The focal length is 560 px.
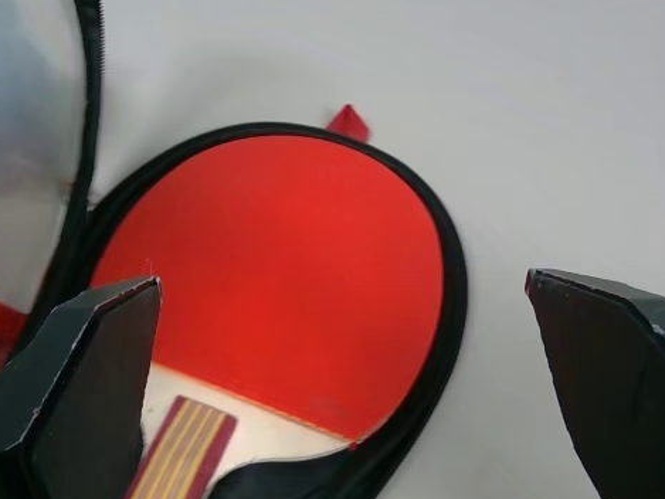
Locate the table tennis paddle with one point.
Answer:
(274, 270)

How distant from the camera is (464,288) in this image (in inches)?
9.67

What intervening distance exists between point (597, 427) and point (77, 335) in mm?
73

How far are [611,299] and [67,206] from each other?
237 millimetres

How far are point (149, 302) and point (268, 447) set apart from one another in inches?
4.94

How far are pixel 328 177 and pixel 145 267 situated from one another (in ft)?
0.304

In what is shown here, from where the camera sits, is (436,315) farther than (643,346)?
Yes

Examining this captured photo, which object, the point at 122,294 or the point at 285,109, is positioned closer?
the point at 122,294

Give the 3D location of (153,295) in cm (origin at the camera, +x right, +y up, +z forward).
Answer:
(-3.2, -0.8, 9.8)

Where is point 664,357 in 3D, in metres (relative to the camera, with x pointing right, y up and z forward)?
(0.040, -0.013, 0.071)

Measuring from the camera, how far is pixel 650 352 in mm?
74

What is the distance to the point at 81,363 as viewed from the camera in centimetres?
6.5

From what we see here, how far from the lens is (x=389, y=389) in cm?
21.7

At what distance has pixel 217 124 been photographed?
29.4 centimetres

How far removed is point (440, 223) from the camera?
0.864 feet

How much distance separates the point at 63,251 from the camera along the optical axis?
23.7 cm

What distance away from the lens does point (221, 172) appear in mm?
259

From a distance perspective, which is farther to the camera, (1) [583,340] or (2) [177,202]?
(2) [177,202]
